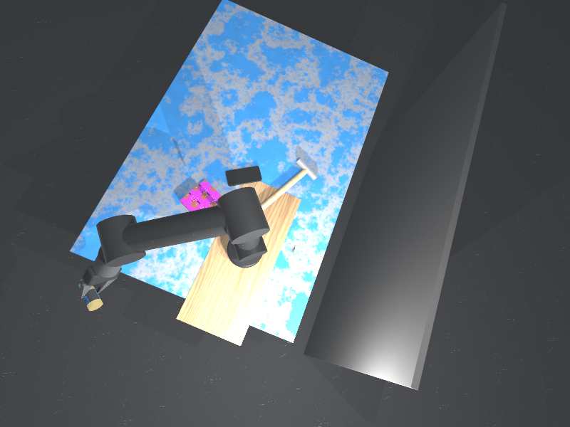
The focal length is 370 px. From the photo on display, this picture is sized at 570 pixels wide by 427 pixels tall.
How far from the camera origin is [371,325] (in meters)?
1.32

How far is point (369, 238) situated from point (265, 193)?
1.883 ft

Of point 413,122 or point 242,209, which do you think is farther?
point 413,122

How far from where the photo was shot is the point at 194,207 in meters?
1.48

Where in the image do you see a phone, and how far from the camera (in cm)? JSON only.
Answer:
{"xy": [243, 176], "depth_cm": 156.7}

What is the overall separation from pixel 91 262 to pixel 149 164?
88.1 cm

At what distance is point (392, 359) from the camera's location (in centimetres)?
107.2

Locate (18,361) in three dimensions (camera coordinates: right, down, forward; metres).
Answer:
(-1.336, 0.742, 1.866)

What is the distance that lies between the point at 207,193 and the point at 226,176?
0.11m

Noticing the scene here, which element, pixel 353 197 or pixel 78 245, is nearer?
pixel 78 245

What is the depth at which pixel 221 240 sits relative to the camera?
1.48 m

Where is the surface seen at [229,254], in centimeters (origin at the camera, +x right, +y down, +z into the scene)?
(-21.3, 15.8, 143.4)

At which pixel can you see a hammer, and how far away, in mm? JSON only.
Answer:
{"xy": [291, 183], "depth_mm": 1575}

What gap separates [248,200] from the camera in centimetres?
94.1

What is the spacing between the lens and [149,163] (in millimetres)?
1525

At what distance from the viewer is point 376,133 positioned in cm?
261.9

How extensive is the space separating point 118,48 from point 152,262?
1778 millimetres

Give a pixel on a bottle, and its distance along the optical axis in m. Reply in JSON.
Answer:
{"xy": [92, 299], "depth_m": 1.179}

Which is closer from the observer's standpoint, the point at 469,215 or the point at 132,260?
the point at 132,260

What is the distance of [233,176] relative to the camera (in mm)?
1558
